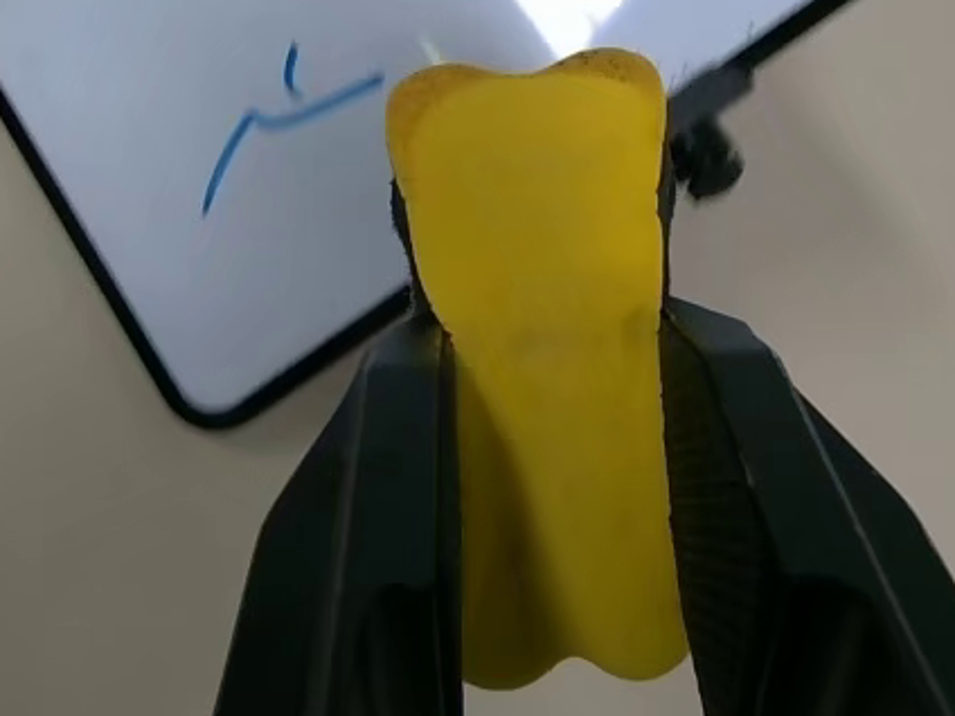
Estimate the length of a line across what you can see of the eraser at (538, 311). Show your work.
Physical size ≈ 6.1 cm
Edge pixels: (523, 73), (562, 661)
Size in pixels = √((562 - 523)² + (661 - 73)²) = 589 px
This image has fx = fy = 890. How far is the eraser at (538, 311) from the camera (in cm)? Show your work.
Depth = focal length × physical size / size in pixels = 890 × 6.1 / 589 = 9.2 cm
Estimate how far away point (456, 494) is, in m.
0.07
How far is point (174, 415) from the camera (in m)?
0.21
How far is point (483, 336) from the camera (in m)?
0.09
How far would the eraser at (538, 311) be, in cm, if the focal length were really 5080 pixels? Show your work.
Depth = focal length × physical size / size in pixels = 5080 × 6.1 / 589 = 52.6 cm
